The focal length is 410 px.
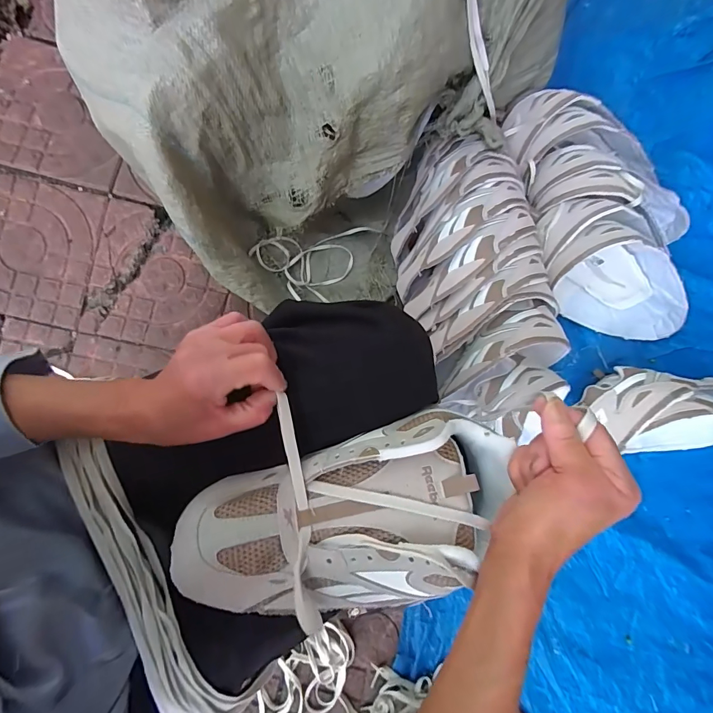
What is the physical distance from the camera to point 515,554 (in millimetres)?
233

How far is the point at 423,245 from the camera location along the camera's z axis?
0.644 meters

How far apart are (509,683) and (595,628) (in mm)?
556

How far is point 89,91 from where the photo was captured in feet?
1.581

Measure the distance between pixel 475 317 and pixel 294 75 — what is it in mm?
397

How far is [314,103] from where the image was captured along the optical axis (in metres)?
0.518

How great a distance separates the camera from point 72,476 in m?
0.319

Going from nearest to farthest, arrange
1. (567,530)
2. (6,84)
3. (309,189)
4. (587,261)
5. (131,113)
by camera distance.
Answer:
(567,530), (131,113), (309,189), (587,261), (6,84)

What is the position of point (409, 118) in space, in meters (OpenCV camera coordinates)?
(0.067, -0.301, 0.514)

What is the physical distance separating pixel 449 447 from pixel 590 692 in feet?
1.931

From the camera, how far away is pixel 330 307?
335 millimetres

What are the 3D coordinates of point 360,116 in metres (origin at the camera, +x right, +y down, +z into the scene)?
(0.005, -0.301, 0.511)

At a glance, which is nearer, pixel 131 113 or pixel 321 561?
pixel 321 561

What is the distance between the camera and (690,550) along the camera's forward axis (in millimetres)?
632

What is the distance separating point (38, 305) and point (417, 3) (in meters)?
0.769

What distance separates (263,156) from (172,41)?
0.156 m

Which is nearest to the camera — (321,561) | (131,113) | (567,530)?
(567,530)

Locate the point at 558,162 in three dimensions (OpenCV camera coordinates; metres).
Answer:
(0.319, -0.306, 0.643)

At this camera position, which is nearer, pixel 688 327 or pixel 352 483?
pixel 352 483

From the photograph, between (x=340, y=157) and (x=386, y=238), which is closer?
(x=340, y=157)

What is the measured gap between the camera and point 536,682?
1.974 ft

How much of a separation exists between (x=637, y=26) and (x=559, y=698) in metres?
1.214

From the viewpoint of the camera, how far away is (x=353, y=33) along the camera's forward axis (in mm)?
473
